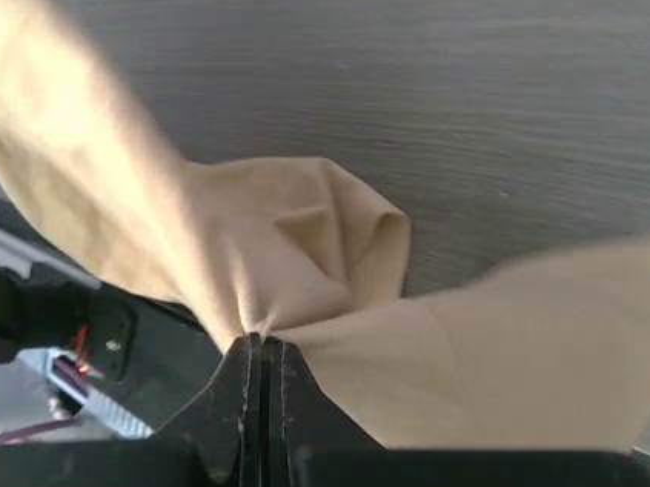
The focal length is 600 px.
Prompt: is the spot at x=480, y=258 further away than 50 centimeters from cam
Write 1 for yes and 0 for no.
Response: 0

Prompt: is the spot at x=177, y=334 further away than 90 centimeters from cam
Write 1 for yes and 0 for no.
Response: 0

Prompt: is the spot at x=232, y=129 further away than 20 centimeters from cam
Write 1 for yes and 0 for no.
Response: 1

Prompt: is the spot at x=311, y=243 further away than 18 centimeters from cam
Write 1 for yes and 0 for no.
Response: 1

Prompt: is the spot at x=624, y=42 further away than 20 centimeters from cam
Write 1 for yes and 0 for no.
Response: 1

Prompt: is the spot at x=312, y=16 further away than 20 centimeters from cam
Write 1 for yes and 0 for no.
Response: 1

